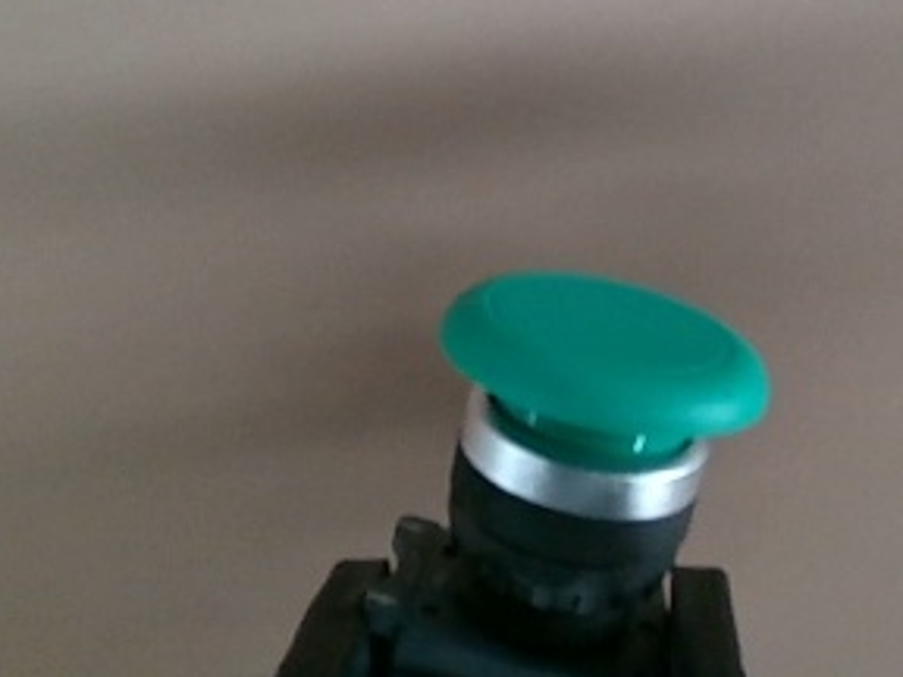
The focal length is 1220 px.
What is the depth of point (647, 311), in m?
0.151
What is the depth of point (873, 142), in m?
0.339
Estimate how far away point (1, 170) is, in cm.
32.8
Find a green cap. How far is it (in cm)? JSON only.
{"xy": [603, 374], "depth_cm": 13.5}
